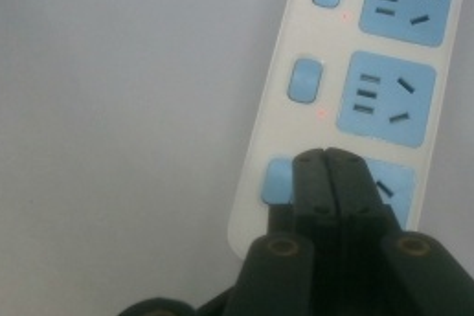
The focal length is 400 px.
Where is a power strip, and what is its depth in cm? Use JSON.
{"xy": [357, 81], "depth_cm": 16.2}
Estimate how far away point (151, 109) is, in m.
0.193
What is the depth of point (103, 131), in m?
0.192
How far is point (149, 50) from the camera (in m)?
0.197
